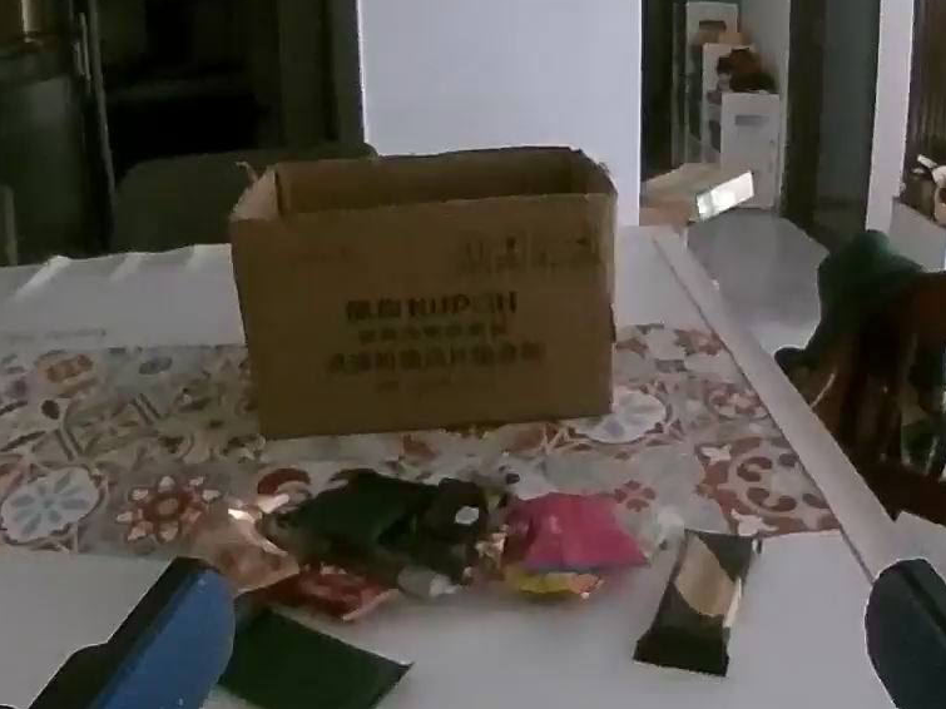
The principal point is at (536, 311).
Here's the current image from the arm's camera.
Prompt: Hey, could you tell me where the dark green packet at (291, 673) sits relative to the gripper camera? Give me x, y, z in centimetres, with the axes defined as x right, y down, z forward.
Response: (-11.1, 14.5, 29.5)

